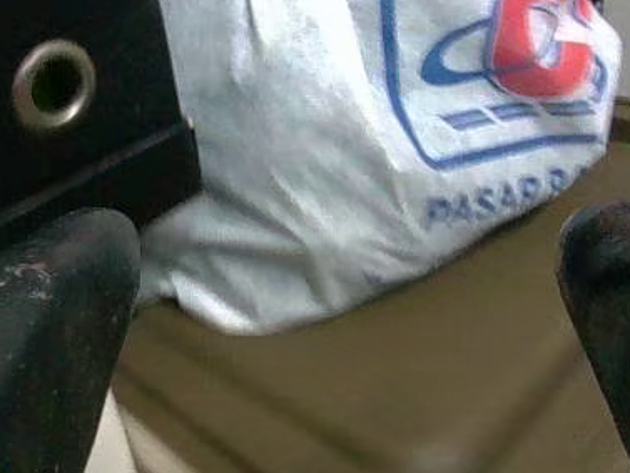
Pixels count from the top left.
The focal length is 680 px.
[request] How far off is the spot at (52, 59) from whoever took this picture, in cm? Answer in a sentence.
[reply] The range from the camera to the spot at (52, 59) is 19.6 cm.
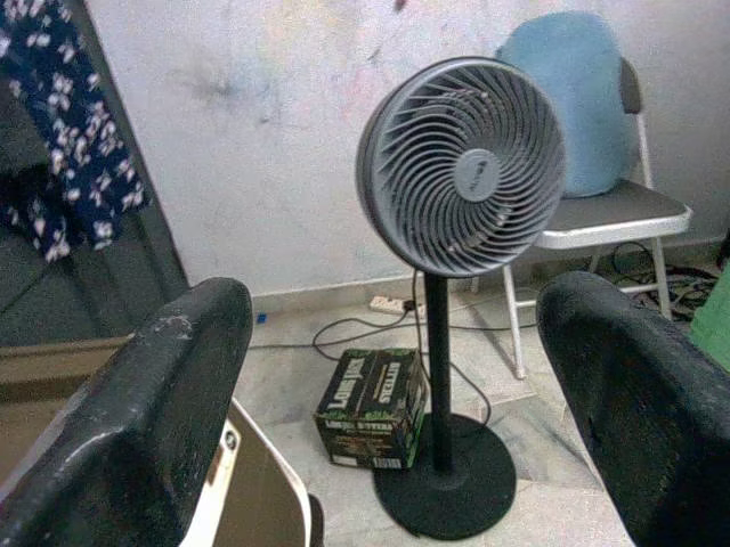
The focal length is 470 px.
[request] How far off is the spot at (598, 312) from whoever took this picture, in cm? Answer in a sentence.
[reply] The range from the camera to the spot at (598, 312) is 7.9 cm.
